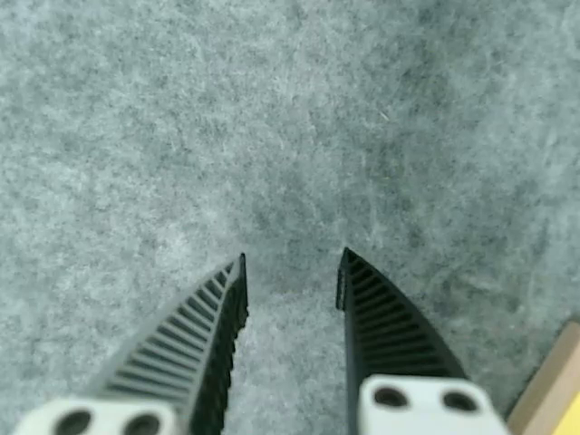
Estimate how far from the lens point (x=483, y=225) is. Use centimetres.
14.2 cm
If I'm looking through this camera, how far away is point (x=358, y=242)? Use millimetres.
139 mm
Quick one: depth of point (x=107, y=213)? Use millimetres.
131 mm
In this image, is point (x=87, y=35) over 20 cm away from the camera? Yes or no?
No
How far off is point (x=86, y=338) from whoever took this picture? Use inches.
5.4 in
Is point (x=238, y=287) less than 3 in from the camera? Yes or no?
No
